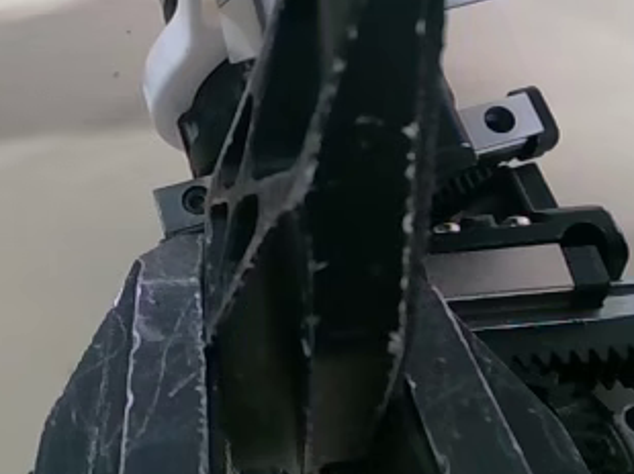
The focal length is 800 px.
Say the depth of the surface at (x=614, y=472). about 10.6 cm
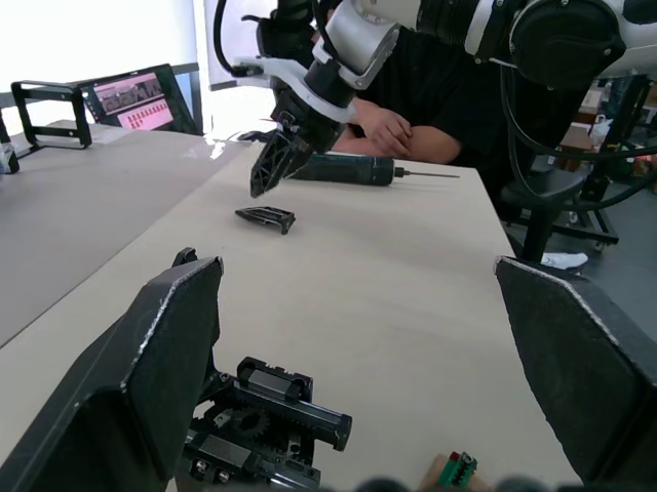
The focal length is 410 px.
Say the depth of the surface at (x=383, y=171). about 57.3 cm
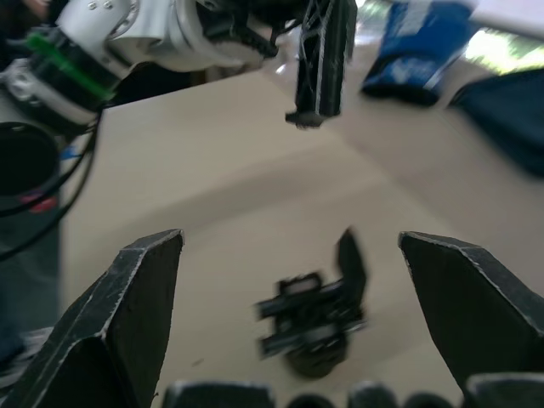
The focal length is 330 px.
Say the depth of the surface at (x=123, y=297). about 6.3 cm
